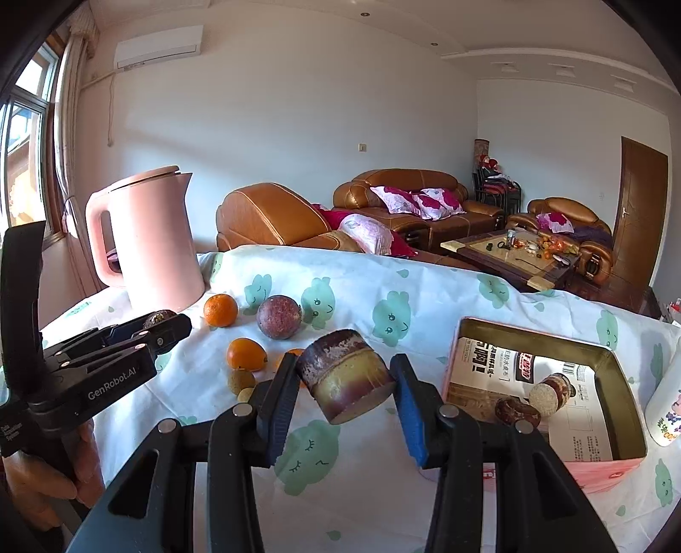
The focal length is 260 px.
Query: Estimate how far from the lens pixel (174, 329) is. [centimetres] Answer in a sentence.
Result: It's 15.9 cm away.
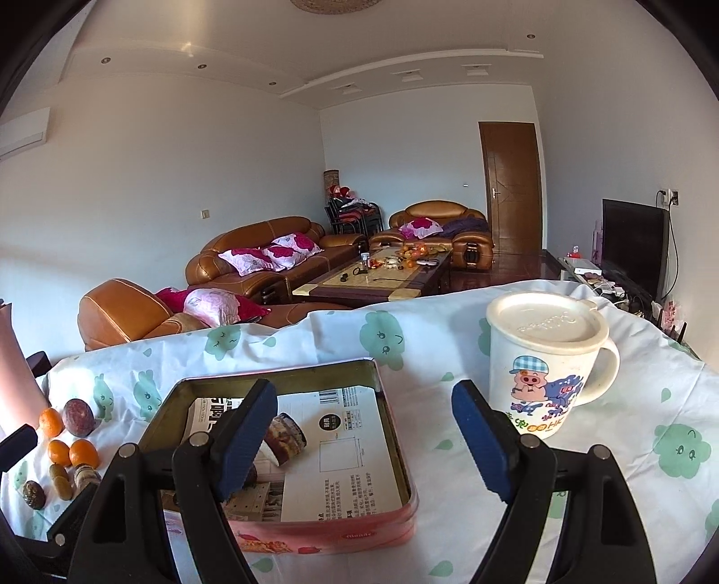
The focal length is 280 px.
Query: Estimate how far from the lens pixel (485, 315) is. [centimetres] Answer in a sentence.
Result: It's 28.0 cm away.
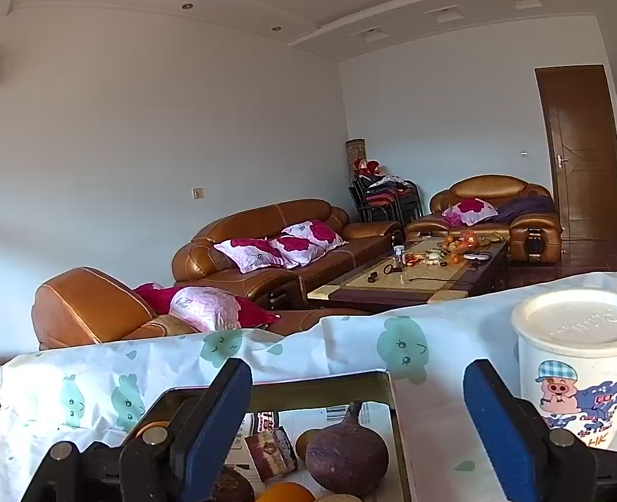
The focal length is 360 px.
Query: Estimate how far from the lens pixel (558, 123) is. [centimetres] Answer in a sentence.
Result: It's 315.6 cm away.
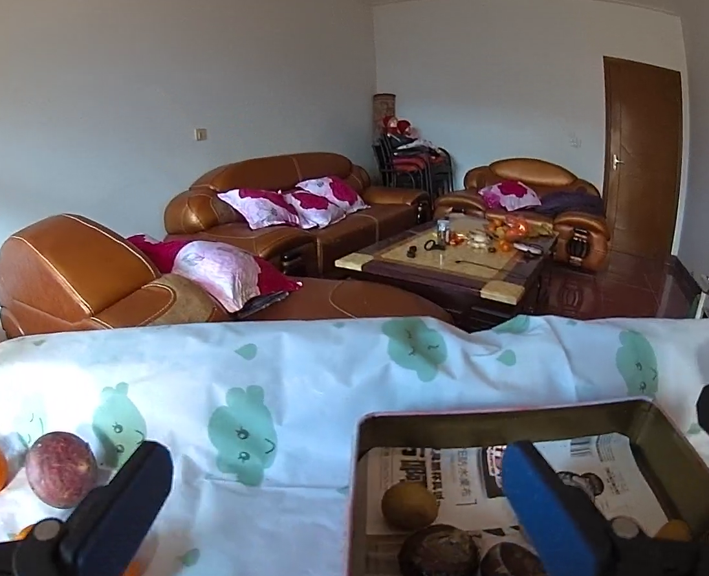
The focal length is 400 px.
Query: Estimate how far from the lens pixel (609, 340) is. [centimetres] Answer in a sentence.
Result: It's 24.9 cm away.
